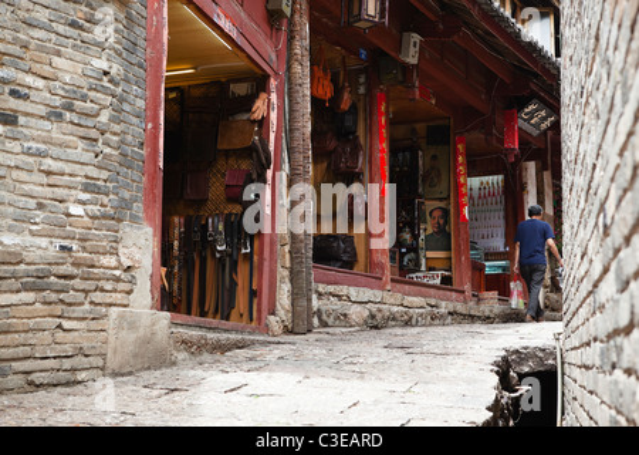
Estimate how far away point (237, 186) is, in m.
7.48
